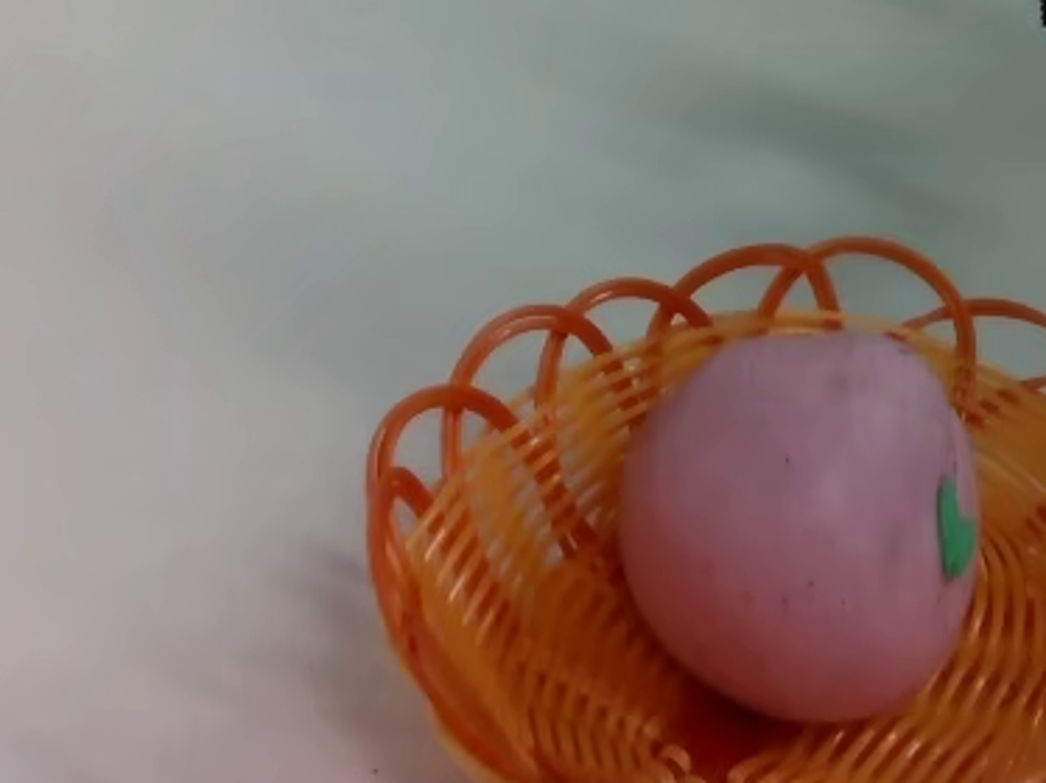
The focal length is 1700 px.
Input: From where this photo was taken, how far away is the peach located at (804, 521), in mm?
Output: 251
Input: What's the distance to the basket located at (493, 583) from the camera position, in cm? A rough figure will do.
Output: 27
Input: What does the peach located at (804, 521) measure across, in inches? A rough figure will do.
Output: 2
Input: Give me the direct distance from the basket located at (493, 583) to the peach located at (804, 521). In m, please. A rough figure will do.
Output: 0.05
